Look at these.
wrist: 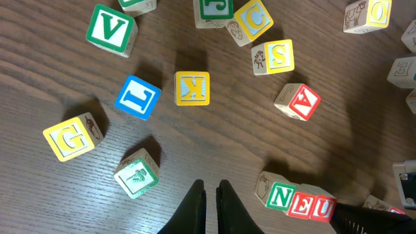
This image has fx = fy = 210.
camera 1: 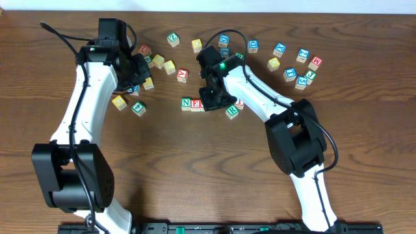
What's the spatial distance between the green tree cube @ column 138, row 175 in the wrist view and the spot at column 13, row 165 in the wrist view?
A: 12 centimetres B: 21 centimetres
A

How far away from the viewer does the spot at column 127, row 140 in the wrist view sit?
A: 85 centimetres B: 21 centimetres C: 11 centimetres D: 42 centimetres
B

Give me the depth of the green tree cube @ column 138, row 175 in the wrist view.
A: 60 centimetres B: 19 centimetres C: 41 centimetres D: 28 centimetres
B

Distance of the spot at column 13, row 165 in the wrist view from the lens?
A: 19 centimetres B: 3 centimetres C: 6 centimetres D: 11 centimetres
A

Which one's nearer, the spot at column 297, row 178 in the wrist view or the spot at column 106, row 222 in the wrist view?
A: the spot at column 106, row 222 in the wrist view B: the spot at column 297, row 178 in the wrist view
A

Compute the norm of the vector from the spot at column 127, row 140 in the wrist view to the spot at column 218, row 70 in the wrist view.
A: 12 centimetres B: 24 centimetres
A

